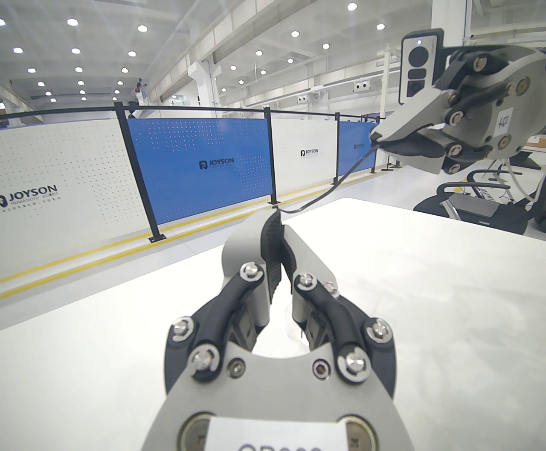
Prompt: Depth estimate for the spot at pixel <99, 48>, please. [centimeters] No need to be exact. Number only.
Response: 394

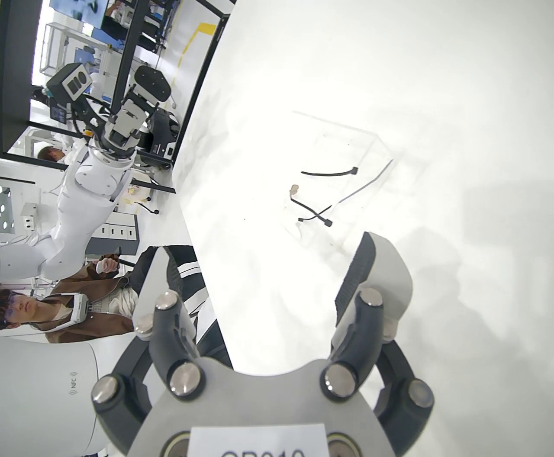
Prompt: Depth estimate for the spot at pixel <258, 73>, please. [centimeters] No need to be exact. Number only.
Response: 31

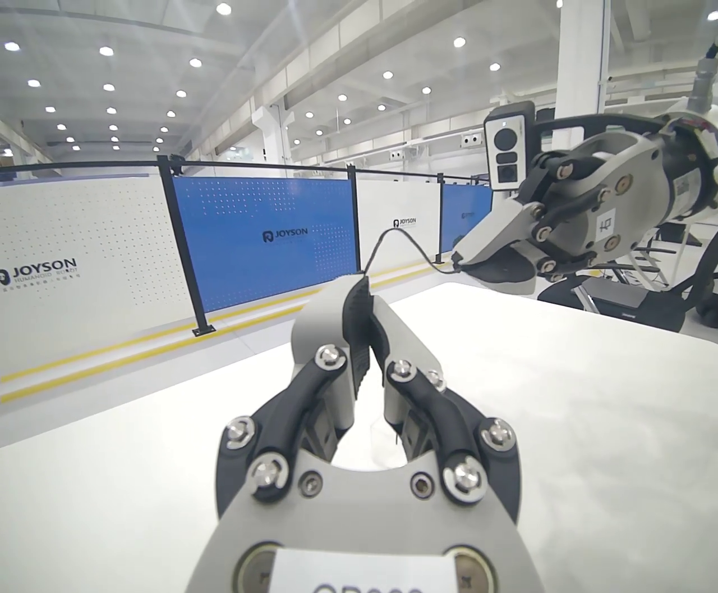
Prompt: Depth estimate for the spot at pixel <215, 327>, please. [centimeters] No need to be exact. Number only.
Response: 198

